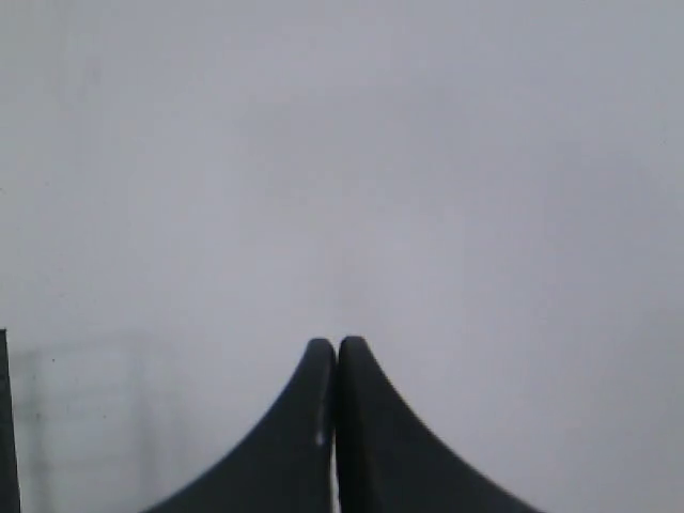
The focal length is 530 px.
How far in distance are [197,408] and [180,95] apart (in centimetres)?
42.6

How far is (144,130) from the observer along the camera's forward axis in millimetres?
741

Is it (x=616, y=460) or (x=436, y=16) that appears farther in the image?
(x=436, y=16)

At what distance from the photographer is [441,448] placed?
74mm

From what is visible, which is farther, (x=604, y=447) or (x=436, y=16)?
(x=436, y=16)

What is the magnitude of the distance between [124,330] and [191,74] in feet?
1.20

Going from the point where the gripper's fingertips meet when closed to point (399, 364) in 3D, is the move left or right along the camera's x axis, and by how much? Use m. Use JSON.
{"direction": "right", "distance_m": 0.076}

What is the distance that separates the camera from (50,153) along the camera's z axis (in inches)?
29.46

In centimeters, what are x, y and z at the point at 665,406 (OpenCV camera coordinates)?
(39.6, 21.0, 64.9)

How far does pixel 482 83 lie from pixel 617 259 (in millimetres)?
289

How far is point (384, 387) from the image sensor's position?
0.09 metres

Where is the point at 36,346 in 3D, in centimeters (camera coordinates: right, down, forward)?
(-40.7, 15.1, 71.3)

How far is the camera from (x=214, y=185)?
723mm

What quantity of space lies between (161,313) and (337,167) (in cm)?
30.6

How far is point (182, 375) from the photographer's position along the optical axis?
69.1cm

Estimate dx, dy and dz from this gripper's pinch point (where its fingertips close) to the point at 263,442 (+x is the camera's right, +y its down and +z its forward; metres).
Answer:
(-0.010, -0.002, -0.045)

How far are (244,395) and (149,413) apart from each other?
126 millimetres

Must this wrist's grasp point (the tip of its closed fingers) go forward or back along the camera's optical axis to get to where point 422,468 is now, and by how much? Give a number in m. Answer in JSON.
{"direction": "back", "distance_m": 0.052}

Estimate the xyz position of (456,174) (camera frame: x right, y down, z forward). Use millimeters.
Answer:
(156, -80, 707)

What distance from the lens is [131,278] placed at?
0.71 metres

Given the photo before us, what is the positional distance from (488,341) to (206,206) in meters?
0.41

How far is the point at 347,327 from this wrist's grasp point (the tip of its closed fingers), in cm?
57.2

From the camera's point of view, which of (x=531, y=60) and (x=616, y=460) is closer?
(x=616, y=460)

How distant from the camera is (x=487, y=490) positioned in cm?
6.3

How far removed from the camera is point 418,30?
29.02 inches
